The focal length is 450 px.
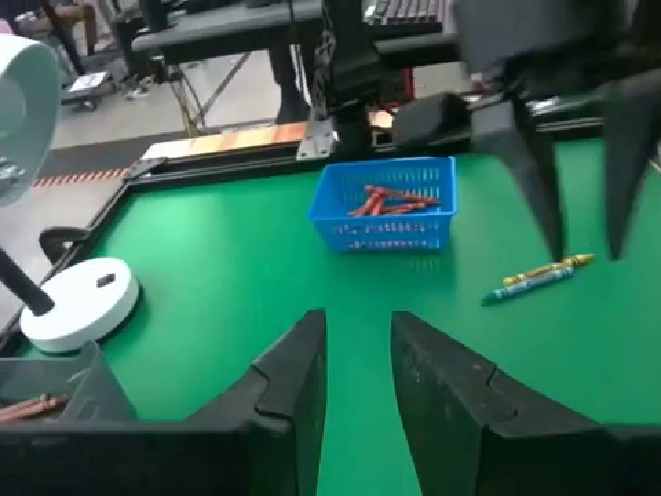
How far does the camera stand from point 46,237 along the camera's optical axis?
0.604 metres

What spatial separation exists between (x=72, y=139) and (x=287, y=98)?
1932 mm

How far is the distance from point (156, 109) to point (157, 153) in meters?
3.260

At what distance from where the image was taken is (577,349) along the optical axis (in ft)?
1.179

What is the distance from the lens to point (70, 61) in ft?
13.651

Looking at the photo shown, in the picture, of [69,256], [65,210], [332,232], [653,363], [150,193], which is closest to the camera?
[653,363]

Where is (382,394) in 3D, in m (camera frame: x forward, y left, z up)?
(0.360, -0.041, -0.118)

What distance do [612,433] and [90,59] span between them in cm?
526.2

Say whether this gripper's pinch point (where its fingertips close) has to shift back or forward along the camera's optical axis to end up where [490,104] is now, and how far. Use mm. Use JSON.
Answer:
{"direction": "forward", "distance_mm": 129}

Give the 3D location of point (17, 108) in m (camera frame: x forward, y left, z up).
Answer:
(0.333, 0.240, 0.107)

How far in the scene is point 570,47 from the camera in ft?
0.631

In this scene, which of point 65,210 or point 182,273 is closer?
point 182,273

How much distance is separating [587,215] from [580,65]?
0.327 meters

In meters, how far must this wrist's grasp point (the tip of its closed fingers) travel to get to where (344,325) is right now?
0.318

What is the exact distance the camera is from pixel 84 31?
4222 mm

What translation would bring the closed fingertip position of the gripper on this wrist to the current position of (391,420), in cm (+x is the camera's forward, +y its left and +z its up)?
(23.1, -3.9, -11.2)

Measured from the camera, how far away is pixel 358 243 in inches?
19.22

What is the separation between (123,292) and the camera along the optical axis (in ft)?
1.553

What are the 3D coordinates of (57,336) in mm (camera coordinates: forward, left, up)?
(438, 275, -89)

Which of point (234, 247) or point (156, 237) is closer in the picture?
point (234, 247)

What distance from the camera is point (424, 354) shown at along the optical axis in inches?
3.16

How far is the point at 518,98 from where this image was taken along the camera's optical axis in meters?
0.231

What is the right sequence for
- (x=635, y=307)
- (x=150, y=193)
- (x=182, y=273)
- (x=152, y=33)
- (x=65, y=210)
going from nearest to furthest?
(x=635, y=307)
(x=182, y=273)
(x=150, y=193)
(x=152, y=33)
(x=65, y=210)

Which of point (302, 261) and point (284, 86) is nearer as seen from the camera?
point (302, 261)

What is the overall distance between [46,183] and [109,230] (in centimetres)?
290.6

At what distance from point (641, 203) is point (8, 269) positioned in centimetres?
65.5

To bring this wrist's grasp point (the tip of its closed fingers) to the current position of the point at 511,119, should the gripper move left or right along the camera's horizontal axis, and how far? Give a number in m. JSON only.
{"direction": "right", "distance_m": 0.085}
